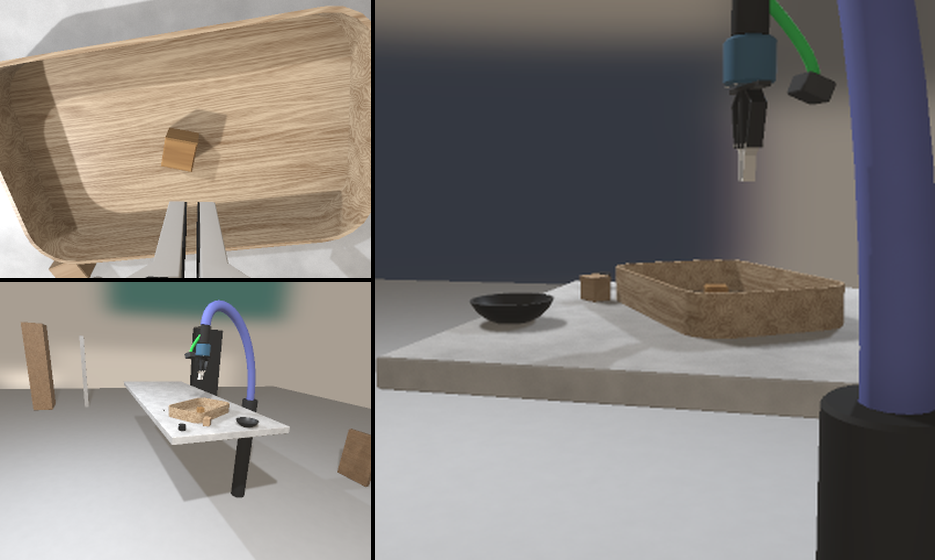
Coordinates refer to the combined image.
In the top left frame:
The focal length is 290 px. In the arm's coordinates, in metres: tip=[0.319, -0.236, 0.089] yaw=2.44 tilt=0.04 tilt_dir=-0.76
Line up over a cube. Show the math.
Cube: pixel (180, 149)
Going straight down, the gripper lands at: (201, 110)
Offset right in the image ≈ -0.016 m
Offset up in the image ≈ -0.027 m
Image right, in the arm's axes = (cos(yaw), sin(yaw)) = (cos(2.44), sin(2.44)) = (-0.764, 0.645)
Image up, in the arm's axes = (-sin(yaw), cos(yaw)) = (-0.645, -0.764)
Move = offset right × image right + offset up × image up = -0.016 × (-0.764, 0.645) + (-0.027) × (-0.645, -0.764) = (0.030, 0.010) m
Target = tip + move = (0.319, -0.236) + (0.030, 0.010) = (0.349, -0.226) m
Length of the move = √(0.030² + 0.010²) = 0.032 m
Lined up already (within 0.02 m)? 0.032 ≥ 0.02, so no
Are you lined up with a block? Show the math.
Block: pixel (71, 273)
Going straight down, the gripper lands at: (201, 110)
Offset right in the image ≈ -0.126 m
Offset up in the image ≈ -0.165 m
Image right, in the arm's axes = (cos(yaw), sin(yaw)) = (cos(2.44), sin(2.44)) = (-0.764, 0.645)
Image up, in the arm's axes = (-sin(yaw), cos(yaw)) = (-0.645, -0.764)
Move = offset right × image right + offset up × image up = -0.126 × (-0.764, 0.645) + (-0.165) × (-0.645, -0.764) = (0.203, 0.045) m
Target = tip + move = (0.319, -0.236) + (0.203, 0.045) = (0.522, -0.191) m
Length of the move = √(0.203² + 0.045²) = 0.208 m
Lined up (within 0.02 m)? 0.208 ≥ 0.02, so no
